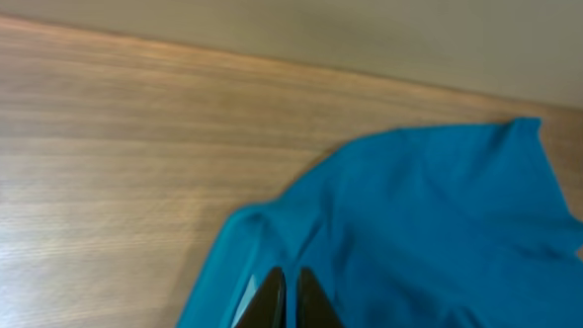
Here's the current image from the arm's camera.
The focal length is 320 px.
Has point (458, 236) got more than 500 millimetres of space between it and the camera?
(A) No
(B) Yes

A

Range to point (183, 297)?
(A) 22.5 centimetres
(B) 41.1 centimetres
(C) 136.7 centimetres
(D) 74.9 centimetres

A

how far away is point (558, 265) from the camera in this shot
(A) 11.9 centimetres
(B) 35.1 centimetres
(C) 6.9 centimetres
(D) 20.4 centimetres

B

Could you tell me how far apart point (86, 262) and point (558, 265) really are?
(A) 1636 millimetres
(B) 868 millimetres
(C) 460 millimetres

C

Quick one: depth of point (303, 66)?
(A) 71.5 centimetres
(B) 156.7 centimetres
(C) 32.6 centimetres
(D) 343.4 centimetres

C

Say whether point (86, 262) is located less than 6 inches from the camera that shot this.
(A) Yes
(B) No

B

